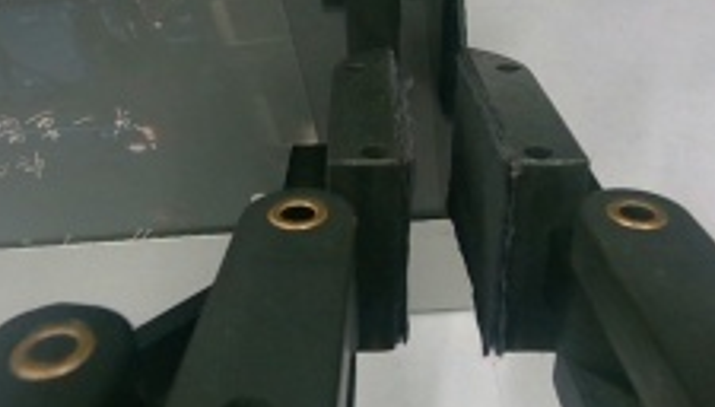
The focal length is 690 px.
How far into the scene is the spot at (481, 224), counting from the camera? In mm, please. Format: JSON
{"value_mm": 89}
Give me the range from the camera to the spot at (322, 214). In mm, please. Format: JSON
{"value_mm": 76}
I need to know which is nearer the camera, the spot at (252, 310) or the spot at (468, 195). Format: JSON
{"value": "spot at (252, 310)"}
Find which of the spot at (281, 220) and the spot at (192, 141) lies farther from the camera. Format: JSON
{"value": "spot at (192, 141)"}
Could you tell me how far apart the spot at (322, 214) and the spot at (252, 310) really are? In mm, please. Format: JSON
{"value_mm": 16}
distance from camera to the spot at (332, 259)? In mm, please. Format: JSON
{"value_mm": 70}
